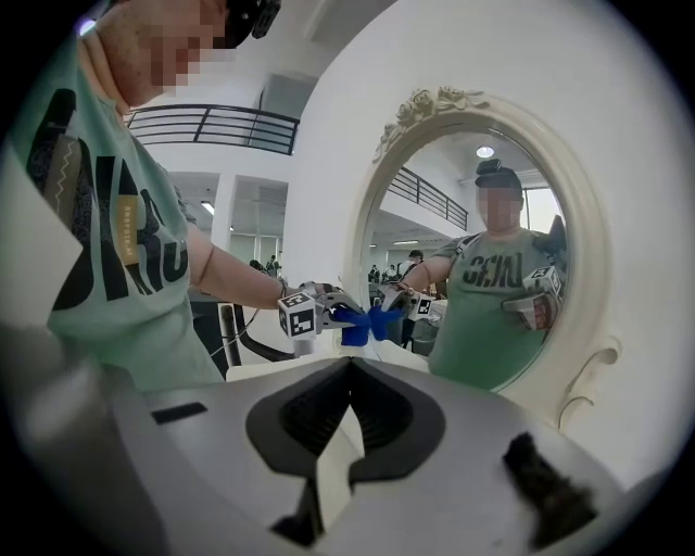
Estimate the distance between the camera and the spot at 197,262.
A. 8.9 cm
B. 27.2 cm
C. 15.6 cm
B. 27.2 cm
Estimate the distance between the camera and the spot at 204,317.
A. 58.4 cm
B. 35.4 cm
A. 58.4 cm
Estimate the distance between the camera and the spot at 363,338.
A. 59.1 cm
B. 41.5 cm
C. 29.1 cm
B. 41.5 cm
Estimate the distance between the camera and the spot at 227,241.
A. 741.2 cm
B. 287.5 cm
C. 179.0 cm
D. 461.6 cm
C. 179.0 cm
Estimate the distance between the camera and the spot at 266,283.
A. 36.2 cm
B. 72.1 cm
A. 36.2 cm
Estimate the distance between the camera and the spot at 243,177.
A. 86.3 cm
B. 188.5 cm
B. 188.5 cm
